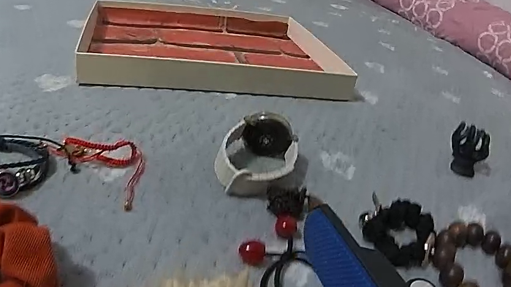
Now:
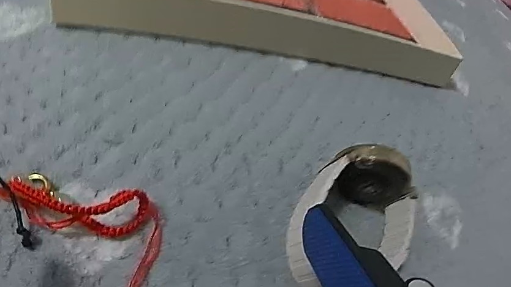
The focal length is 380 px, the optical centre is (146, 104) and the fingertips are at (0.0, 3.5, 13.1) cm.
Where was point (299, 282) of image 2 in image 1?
[224, 185]
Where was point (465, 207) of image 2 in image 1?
[360, 159]
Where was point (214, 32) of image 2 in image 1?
[175, 82]
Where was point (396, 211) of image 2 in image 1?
[289, 153]
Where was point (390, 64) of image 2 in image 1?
[301, 89]
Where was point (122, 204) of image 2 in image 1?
[122, 147]
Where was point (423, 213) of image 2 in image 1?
[319, 161]
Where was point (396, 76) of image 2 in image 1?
[307, 97]
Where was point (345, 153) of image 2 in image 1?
[244, 119]
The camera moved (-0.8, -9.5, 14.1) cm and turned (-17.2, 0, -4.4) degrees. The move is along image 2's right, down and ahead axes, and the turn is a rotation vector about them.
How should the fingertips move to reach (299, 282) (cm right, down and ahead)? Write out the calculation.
In image 1: (224, 185)
Lens distortion: too large to triangulate
Depth by eye ≈ 13.7 cm
Right of the camera ≈ 6.4 cm
Down from the camera ≈ 7.4 cm
From the fingertips = (right, down, depth) − fingertips = (6.4, 7.4, 13.7) − (0.0, 3.5, 13.1) = (6.4, 3.9, 0.6) cm
If I closed now, would that point be between the fingertips? no
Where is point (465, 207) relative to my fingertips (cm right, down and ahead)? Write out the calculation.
In image 1: (360, 159)
Lens distortion: too large to triangulate
Depth by eye ≈ 17.4 cm
Right of the camera ≈ 20.7 cm
Down from the camera ≈ 6.7 cm
From the fingertips = (right, down, depth) − fingertips = (20.7, 6.7, 17.4) − (0.0, 3.5, 13.1) = (20.7, 3.2, 4.3) cm
If I closed now, would that point be between the fingertips? no
